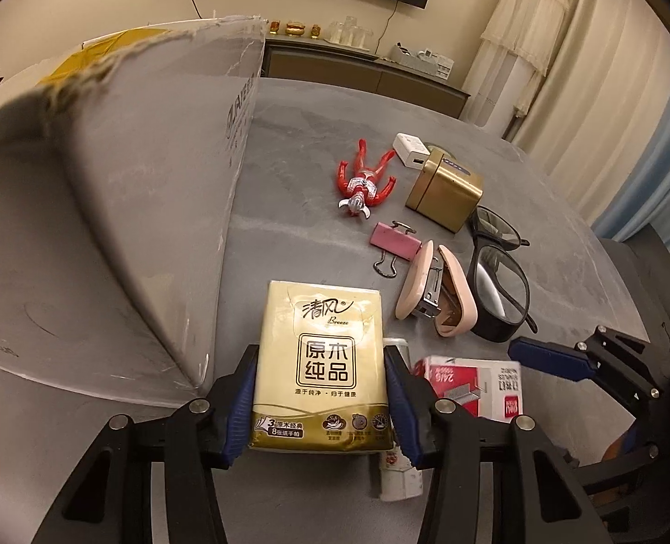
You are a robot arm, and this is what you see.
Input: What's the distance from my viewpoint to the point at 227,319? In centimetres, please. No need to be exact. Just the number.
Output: 13
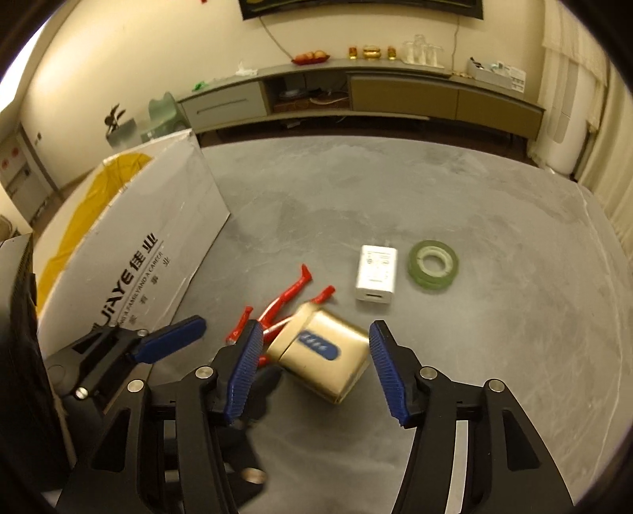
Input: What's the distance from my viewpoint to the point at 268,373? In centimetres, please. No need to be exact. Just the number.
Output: 12
